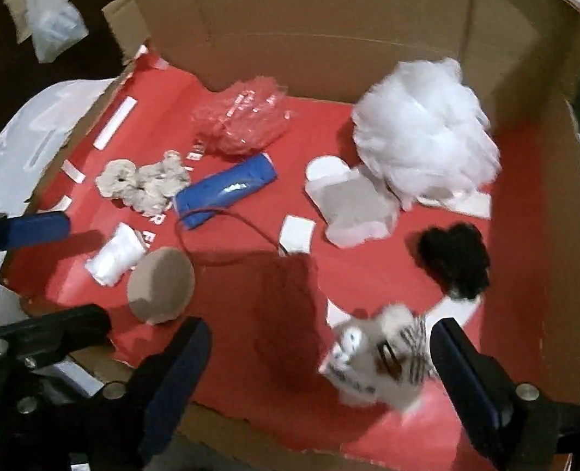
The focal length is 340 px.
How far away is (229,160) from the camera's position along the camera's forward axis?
0.264 m

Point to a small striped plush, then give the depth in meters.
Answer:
(384,360), 0.164 meters

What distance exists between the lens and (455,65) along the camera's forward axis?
0.594 ft

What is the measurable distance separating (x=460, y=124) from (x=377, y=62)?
0.089 meters

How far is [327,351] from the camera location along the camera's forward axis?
0.534 ft

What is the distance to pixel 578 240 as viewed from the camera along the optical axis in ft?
0.397

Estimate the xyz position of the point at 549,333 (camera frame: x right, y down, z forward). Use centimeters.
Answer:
(13.1, 5.1, 12.9)

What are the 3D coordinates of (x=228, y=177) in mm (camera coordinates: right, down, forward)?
(-44, -41, 233)

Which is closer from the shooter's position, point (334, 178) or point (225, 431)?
point (225, 431)

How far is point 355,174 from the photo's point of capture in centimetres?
23.0

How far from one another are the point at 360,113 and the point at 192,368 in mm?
183

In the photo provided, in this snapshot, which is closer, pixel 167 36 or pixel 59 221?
pixel 59 221

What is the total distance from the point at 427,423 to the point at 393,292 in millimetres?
81

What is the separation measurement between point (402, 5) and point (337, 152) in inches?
4.77

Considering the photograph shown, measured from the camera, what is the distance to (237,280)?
8.41 inches

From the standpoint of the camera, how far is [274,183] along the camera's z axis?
0.802ft

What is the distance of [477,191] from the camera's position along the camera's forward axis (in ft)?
0.703
